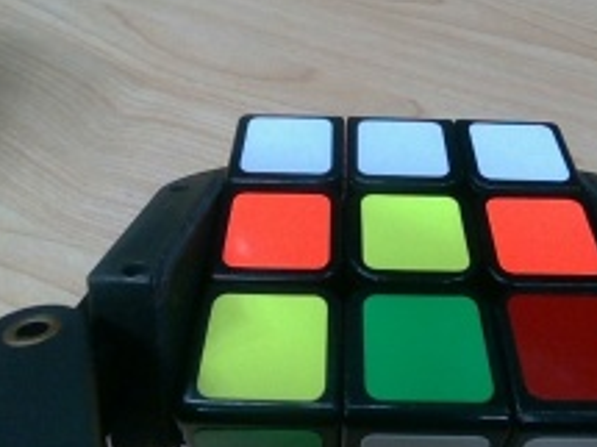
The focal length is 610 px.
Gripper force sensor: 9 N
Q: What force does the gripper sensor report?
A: 9 N
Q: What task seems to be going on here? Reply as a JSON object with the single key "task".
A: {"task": "gripping or manipulating a puzzle cube"}
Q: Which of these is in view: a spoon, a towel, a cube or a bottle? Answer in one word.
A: Cube
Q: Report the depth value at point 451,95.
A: ~20.0 cm
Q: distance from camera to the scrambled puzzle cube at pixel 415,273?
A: ~7.6 cm
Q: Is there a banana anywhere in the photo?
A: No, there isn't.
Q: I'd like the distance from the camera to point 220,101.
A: ~20.8 cm
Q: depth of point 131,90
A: ~21.5 cm
